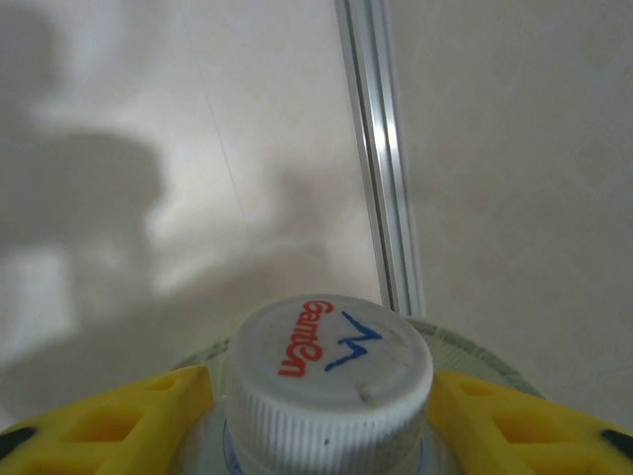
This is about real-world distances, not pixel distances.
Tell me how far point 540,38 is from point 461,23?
0.071 meters

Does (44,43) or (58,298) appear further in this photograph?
(58,298)

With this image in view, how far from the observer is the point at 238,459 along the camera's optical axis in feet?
0.251

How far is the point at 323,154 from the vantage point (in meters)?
0.419

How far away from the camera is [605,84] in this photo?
239mm

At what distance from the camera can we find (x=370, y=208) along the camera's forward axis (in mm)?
460

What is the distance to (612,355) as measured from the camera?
0.295 metres

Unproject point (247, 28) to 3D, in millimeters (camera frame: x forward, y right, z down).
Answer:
(353, -62, -194)

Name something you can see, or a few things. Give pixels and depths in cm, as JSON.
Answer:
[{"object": "wall", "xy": [148, 148], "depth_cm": 33.4}]

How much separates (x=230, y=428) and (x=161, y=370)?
343 millimetres

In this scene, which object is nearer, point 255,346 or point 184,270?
point 255,346

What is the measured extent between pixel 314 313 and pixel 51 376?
1.144ft

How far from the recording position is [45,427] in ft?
0.211

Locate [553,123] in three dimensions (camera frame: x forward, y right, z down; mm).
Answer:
(275, 169, -84)

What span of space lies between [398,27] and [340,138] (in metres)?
0.119

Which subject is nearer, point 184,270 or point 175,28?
point 175,28

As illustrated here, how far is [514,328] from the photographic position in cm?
37.3

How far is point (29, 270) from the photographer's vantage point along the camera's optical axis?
0.309 metres
